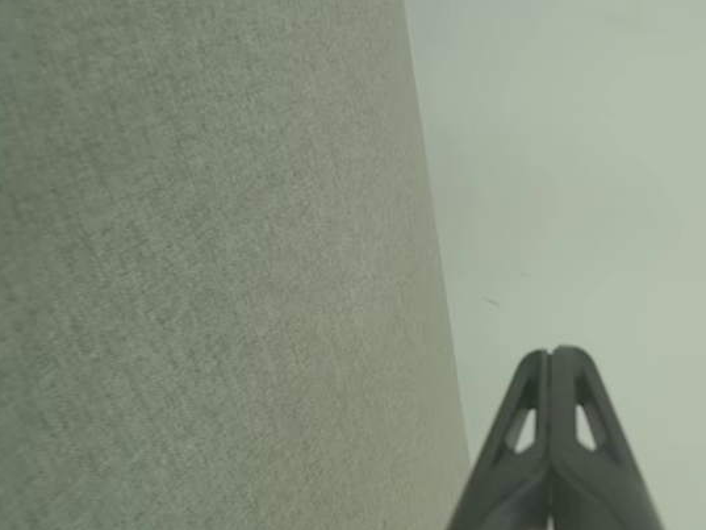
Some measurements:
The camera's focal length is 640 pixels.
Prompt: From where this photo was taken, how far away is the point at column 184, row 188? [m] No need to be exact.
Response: 0.22

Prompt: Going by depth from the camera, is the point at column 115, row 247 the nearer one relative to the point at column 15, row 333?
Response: nope

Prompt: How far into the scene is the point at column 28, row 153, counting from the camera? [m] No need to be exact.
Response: 0.17

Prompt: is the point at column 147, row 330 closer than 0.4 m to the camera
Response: yep

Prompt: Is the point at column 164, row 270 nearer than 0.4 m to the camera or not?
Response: yep

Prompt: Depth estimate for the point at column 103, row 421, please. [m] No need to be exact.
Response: 0.18

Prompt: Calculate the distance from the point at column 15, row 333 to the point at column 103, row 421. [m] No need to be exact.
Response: 0.03

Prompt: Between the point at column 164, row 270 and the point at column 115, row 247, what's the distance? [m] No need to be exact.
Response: 0.02

